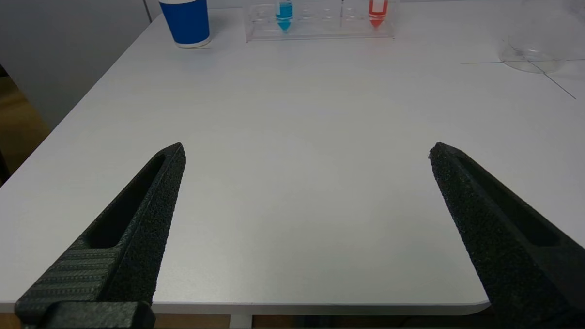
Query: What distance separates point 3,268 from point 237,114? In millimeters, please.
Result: 242 mm
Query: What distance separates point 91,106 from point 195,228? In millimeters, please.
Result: 250 mm
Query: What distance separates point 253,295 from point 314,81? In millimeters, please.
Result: 283 mm
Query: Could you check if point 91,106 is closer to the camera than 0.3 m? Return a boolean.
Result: false
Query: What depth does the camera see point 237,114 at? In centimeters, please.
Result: 35.7 cm
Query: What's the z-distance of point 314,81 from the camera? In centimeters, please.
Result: 40.5 cm
